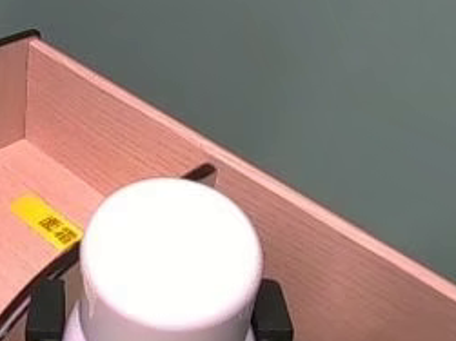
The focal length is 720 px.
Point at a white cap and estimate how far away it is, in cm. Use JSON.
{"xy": [169, 253], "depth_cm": 13.3}
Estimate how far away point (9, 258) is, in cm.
27.8
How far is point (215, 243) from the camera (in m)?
0.135
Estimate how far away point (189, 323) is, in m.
0.123
